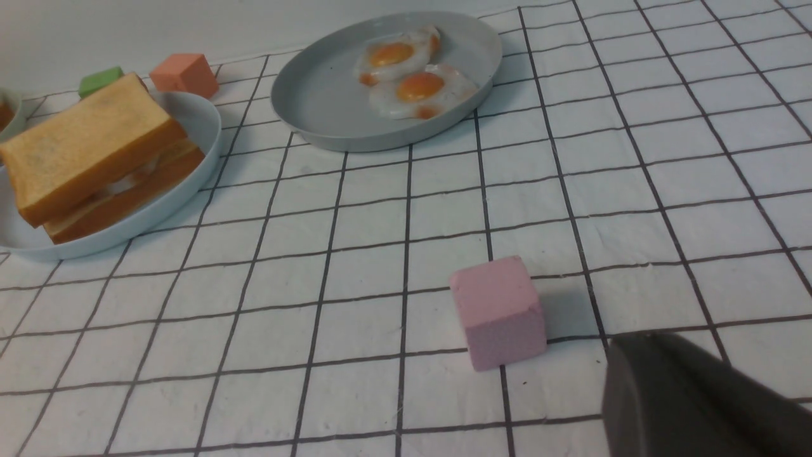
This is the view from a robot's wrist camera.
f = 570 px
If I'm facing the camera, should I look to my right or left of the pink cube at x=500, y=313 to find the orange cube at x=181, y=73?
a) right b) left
a) right

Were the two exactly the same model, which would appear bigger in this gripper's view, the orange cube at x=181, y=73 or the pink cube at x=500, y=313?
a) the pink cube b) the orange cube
a) the pink cube

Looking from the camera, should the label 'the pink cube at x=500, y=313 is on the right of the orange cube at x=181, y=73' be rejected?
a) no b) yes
a) no

